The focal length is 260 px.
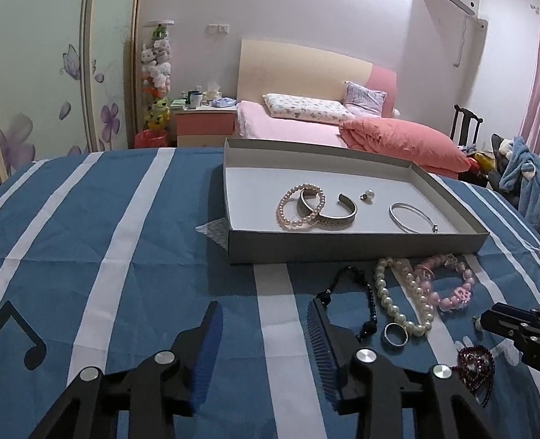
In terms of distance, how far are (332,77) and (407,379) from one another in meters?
2.41

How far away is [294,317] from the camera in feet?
0.57

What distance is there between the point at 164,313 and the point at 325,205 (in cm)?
21.2

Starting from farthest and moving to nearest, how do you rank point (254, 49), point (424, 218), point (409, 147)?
point (254, 49), point (409, 147), point (424, 218)

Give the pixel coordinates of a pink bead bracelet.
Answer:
(300, 208)

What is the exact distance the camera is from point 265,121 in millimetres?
1648

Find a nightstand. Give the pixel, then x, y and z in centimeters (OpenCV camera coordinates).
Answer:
(205, 125), at (-48.2, -71.6, 185.5)

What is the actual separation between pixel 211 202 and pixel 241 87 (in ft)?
6.61

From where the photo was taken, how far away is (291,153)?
0.38 m

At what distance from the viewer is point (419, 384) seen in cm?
6.1

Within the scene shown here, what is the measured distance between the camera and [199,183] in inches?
12.20

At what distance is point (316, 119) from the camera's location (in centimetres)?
180.3

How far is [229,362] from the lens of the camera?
0.14 m

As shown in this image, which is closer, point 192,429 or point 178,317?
point 192,429

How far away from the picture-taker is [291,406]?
4.78 inches

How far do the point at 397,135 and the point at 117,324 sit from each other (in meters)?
1.39

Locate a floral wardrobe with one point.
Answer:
[34,73]

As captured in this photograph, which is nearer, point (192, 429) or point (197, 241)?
point (192, 429)

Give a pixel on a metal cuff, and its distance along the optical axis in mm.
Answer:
(336, 216), 265 mm

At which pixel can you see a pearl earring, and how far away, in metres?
(368,195), 0.330 metres

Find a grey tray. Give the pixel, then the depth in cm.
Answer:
(355, 246), 21.5 cm

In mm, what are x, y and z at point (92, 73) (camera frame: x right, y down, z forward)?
(-988, -857, 1057)

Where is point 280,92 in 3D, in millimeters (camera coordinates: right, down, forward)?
(95, -1087, 2047)
